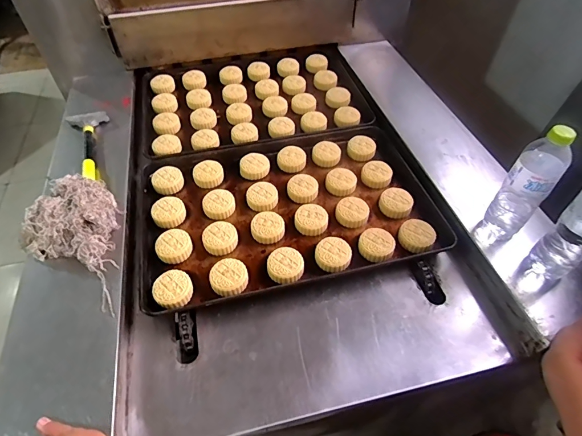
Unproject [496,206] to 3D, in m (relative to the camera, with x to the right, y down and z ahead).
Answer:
(0.378, -0.021, 0.680)

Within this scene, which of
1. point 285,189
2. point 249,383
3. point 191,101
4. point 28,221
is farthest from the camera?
point 191,101

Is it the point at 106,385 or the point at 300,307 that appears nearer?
the point at 106,385

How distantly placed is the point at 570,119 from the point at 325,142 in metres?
0.846

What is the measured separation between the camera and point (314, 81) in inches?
42.66

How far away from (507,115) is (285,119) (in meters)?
1.203

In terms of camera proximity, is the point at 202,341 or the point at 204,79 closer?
the point at 202,341

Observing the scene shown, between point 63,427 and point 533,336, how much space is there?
71.1 cm

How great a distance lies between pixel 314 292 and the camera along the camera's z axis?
685 mm

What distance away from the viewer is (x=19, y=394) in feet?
1.677

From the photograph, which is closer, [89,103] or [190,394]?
[190,394]

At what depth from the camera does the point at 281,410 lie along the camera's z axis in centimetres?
55.3

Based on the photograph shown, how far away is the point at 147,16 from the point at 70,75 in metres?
0.305

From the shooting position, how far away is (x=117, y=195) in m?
0.760

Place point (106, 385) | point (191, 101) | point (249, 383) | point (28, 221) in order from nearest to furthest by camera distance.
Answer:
point (106, 385) < point (249, 383) < point (28, 221) < point (191, 101)

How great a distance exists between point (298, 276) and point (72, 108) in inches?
32.52

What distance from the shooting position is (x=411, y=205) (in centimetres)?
77.4

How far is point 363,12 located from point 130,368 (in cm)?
113.0

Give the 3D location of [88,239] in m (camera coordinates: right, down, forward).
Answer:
(-0.367, 0.039, 0.648)

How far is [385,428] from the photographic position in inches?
48.17

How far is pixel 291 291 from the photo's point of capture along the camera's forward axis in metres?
0.681

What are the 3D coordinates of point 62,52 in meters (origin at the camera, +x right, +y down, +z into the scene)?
(-0.645, -0.467, 1.008)

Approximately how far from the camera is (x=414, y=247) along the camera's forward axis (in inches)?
27.88
